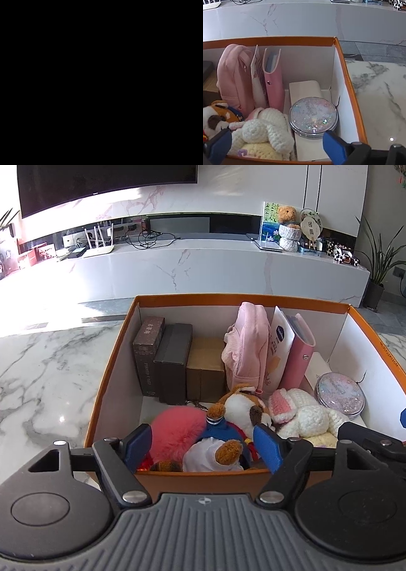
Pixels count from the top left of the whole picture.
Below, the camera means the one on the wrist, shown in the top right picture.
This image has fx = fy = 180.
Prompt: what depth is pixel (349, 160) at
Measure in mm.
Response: It's about 79 millimeters away.

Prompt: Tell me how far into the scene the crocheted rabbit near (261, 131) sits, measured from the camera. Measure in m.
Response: It's roughly 0.203 meters from the lens.

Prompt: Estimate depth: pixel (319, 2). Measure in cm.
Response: It's about 126.9 centimeters away.

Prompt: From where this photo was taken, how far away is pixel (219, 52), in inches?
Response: Roughly 12.1 inches from the viewpoint.

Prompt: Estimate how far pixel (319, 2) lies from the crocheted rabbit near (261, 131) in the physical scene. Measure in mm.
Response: It's about 1254 millimeters.

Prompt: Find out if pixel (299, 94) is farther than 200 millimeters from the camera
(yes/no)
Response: yes

